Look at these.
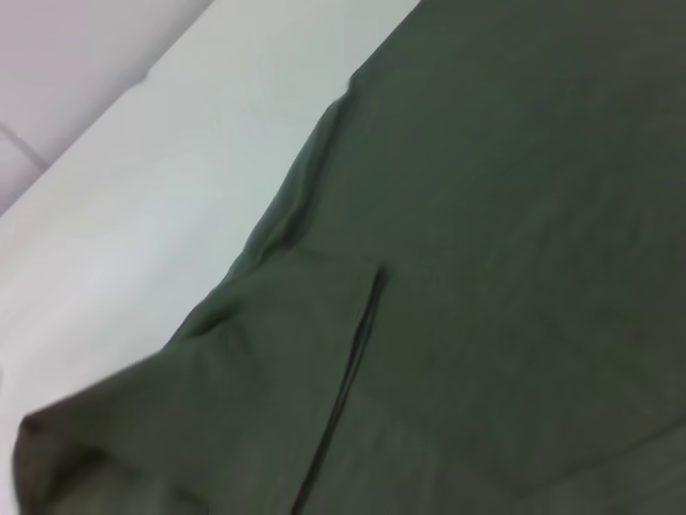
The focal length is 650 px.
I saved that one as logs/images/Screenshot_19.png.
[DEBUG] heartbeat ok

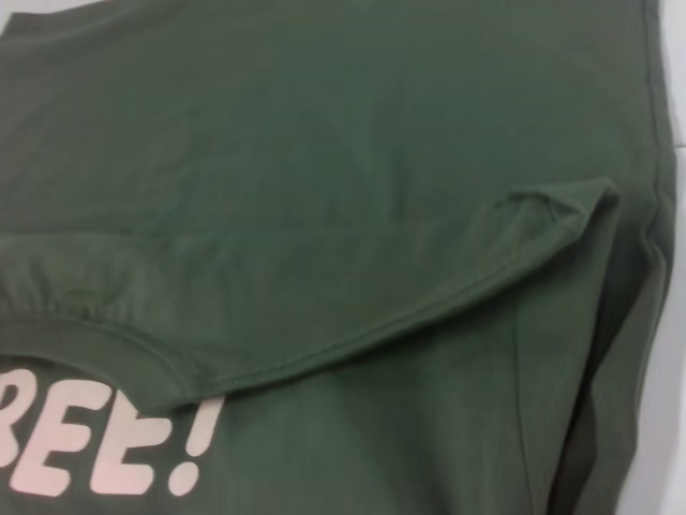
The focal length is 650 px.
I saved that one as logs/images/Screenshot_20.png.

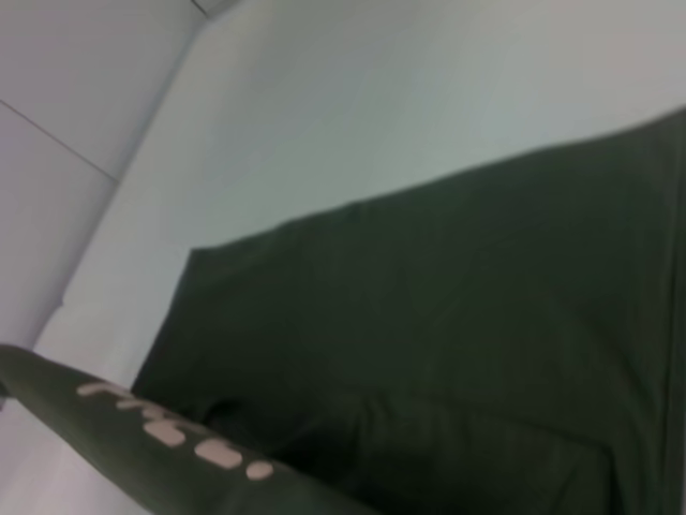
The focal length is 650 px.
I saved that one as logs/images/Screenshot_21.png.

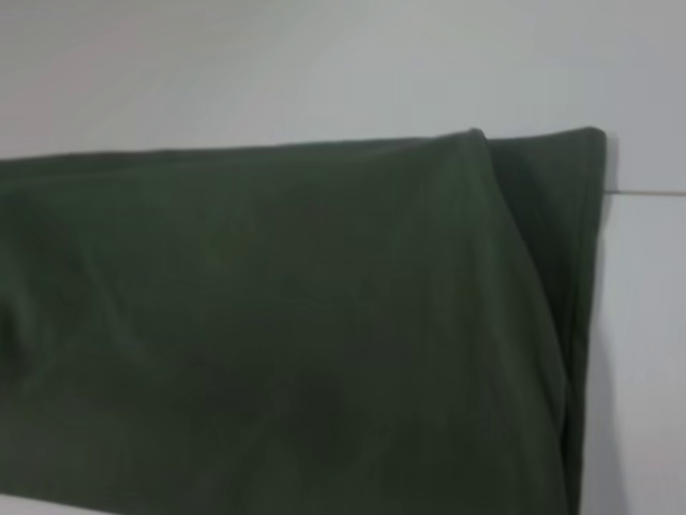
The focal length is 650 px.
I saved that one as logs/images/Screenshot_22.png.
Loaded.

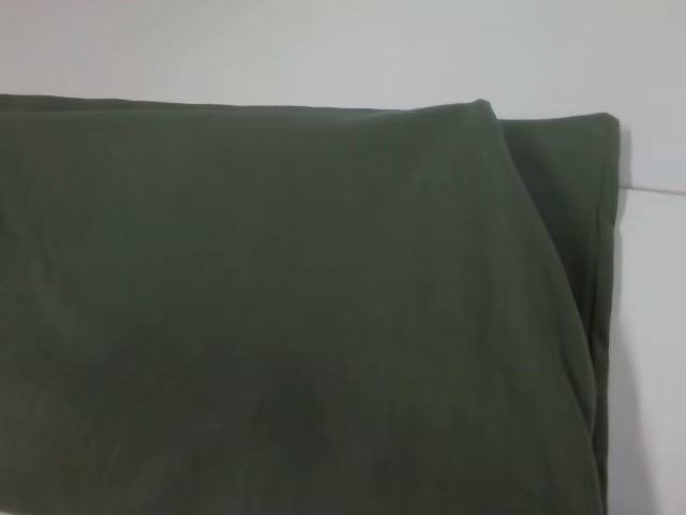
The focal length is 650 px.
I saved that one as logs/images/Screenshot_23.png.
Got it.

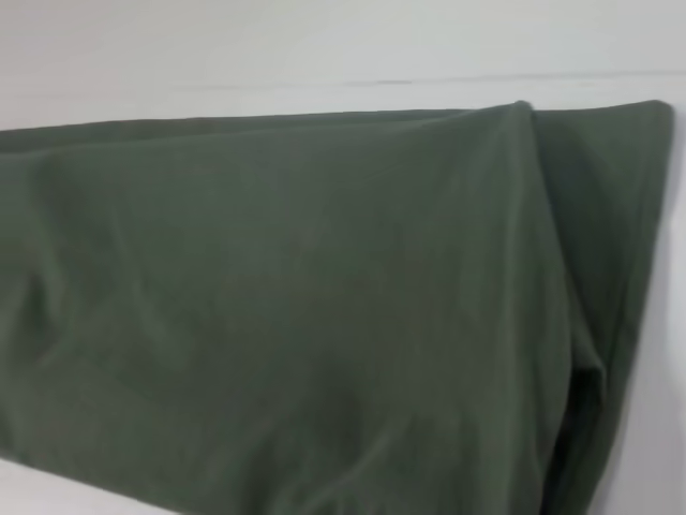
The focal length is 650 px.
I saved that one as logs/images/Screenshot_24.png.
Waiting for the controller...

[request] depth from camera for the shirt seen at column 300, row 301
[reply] It's about 12.7 inches away.
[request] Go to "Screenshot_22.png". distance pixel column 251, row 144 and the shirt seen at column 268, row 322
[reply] About 5.7 inches.
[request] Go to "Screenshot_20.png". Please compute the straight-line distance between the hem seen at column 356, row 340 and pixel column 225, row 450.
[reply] That's roughly 2.7 inches.
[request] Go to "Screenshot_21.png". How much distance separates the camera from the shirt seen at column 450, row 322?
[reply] The shirt seen at column 450, row 322 sits about 16.8 inches away.
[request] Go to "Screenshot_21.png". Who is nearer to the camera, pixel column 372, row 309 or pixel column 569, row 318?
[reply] The nearer one is pixel column 569, row 318.
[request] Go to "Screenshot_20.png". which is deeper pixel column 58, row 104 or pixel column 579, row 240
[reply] Pixel column 58, row 104 is further away.
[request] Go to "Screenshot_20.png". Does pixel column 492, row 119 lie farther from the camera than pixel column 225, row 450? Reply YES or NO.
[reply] YES.
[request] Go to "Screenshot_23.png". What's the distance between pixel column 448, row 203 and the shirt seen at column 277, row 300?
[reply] The distance is about 3.6 inches.
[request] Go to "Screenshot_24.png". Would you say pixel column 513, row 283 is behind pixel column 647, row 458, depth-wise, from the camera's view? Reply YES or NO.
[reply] YES.
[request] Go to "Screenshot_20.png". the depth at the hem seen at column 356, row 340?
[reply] About 11.0 inches.
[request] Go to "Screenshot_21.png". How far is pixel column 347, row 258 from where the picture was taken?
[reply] I'd estimate 21.3 inches.
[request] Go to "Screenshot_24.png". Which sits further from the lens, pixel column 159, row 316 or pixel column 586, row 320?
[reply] I think pixel column 159, row 316.
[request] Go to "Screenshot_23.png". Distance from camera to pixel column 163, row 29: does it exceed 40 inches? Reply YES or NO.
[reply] NO.
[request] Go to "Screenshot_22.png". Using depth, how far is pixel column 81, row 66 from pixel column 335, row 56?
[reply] It's about 9.4 inches.
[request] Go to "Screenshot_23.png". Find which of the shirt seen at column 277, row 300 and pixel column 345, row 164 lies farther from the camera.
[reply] Pixel column 345, row 164 lies farther out.
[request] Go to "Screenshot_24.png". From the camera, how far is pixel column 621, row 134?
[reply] 12.4 inches from the camera.
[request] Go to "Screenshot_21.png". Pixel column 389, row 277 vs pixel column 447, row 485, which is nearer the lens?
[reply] Pixel column 447, row 485, I think.
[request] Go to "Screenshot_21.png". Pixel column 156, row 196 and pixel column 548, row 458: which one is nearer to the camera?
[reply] Should be pixel column 548, row 458.
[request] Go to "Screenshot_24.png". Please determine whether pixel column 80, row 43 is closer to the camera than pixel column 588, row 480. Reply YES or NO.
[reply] NO.
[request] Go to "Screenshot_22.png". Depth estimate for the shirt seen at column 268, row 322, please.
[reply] About 13.4 inches from the camera.
